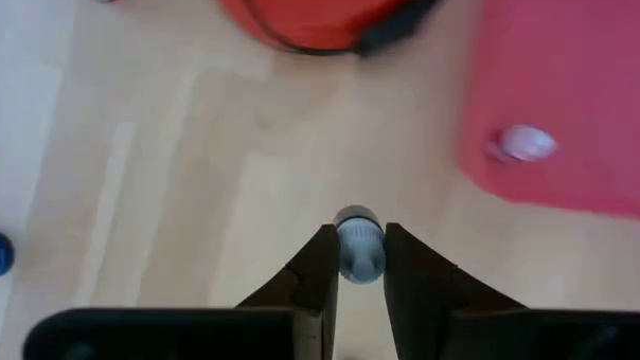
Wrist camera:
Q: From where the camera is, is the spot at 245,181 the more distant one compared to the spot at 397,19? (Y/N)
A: Y
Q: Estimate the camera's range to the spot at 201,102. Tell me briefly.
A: Seen from the camera, the spot at 201,102 lies at a depth of 236 millimetres.
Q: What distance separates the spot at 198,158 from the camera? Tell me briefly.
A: The estimated depth of the spot at 198,158 from the camera is 238 millimetres.
